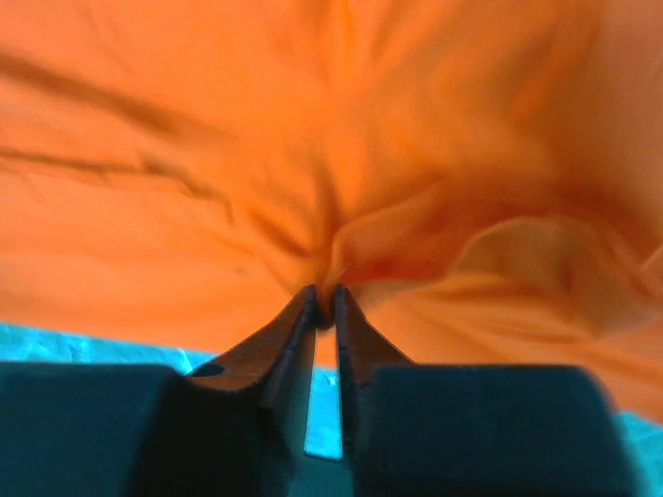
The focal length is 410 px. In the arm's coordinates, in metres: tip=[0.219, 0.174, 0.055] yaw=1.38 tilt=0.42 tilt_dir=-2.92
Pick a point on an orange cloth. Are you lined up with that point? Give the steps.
Orange cloth: at (450, 157)
Going straight down, the gripper lands at: (340, 255)
Offset right in the picture ≈ 0.040 m
Offset up in the picture ≈ 0.043 m
Picture right, in the arm's axes = (cos(yaw), sin(yaw)) = (cos(1.38), sin(1.38)) = (0.190, 0.982)
Picture up, in the arm's axes = (-sin(yaw), cos(yaw)) = (-0.982, 0.190)
Move = offset right · picture right + offset up · picture up = 0.040 · (0.190, 0.982) + 0.043 · (-0.982, 0.190) = (-0.035, 0.047) m
New position = tip + move = (0.219, 0.174) + (-0.035, 0.047) = (0.184, 0.221) m
Distance to move = √((-0.035)² + 0.047²) = 0.059 m
Lined up (within 0.02 m)? 0.059 ≥ 0.02, so no
